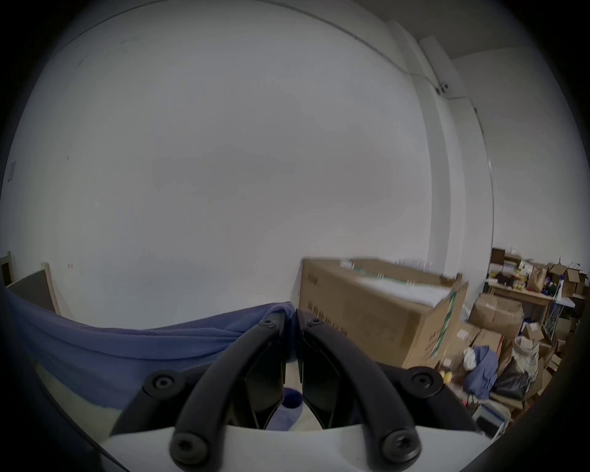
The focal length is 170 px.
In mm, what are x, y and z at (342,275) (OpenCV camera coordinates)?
(160, 134, 573)

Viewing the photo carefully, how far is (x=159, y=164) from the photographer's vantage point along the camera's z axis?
1.766 ft

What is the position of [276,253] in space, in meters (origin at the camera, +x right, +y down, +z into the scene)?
(-0.086, 0.079, 0.794)

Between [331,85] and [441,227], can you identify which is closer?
[331,85]

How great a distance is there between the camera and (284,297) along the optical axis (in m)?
0.84

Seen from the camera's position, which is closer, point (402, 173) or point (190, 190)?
point (190, 190)

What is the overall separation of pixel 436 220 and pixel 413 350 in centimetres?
162.4

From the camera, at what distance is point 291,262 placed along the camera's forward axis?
0.83 meters

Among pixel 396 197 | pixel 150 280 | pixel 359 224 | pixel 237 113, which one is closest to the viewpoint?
pixel 150 280

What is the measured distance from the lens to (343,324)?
1.718ft

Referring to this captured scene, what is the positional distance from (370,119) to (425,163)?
79.8 centimetres

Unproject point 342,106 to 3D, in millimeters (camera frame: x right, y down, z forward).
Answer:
(279, -773, 830)

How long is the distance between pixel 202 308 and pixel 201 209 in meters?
0.44

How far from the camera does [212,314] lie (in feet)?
2.29

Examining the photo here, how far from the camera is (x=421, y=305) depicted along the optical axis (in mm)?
323

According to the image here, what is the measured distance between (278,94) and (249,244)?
759mm

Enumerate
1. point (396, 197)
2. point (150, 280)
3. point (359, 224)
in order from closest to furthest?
point (150, 280)
point (359, 224)
point (396, 197)

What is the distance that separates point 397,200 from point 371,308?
0.96 m

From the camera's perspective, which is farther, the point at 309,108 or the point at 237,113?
the point at 309,108

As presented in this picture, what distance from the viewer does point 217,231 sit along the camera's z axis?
2.219 ft

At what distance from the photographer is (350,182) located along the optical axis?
0.90m

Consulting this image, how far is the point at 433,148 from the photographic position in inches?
50.67

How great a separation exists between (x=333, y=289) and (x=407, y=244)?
1022 mm
